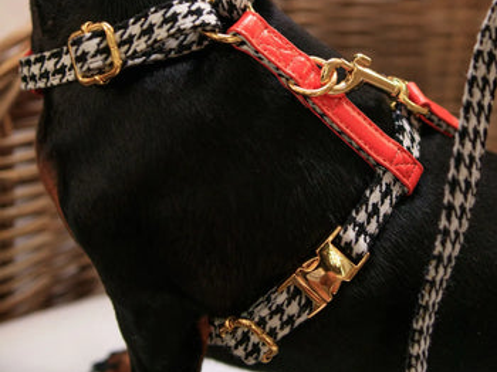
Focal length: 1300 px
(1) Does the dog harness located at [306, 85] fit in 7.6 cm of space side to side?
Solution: no
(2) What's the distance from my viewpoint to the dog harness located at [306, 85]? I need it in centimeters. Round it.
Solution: It's about 63 cm away.
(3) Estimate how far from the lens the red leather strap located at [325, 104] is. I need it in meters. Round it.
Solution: It's roughly 0.63 m from the lens.
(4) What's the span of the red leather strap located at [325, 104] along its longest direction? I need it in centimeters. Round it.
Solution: Estimated 12 cm.
